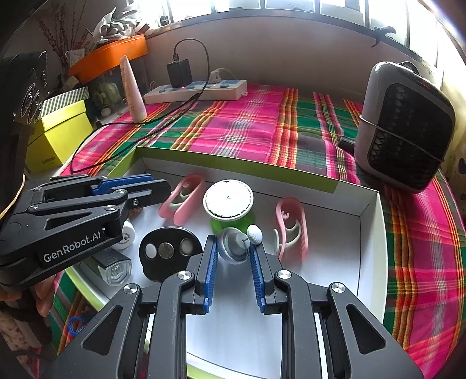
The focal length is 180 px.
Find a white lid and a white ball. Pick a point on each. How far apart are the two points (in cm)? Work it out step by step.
White lid: pixel (229, 200), depth ≈ 11.9 cm
White ball: pixel (254, 233), depth ≈ 10.5 cm
Gap across the image ≈ 2.5 cm
Depth gap = 11.9 − 10.5 = 1.4 cm
Straight-line distance = √(gap across the image² + depth gap²) = √(2.5² + 1.4²) = 2.9 cm
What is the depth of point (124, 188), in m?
0.109
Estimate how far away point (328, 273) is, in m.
0.108
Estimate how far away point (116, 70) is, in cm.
32.9
